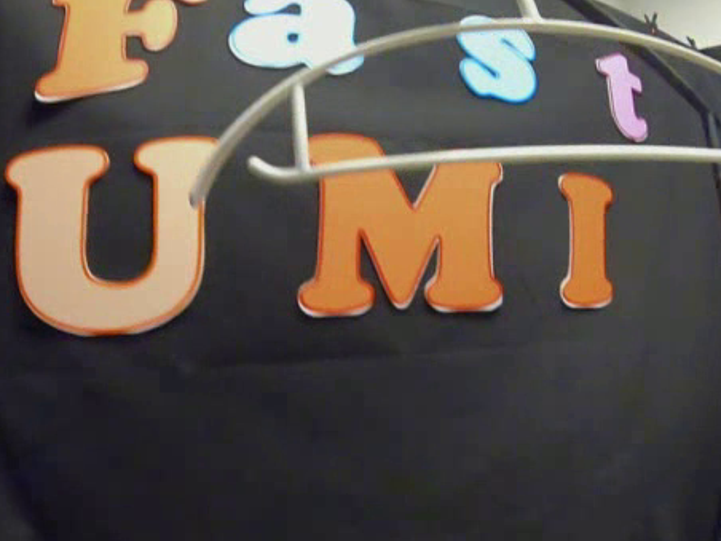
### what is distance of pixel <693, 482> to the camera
I'd say 92.3cm.

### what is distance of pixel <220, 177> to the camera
I'd say 71.0cm.

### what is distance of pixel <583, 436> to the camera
I'd say 83.2cm.

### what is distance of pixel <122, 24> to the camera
I'd say 69.9cm.

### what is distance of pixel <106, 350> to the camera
I'd say 63.0cm.

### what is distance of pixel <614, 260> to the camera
I'd say 90.7cm.

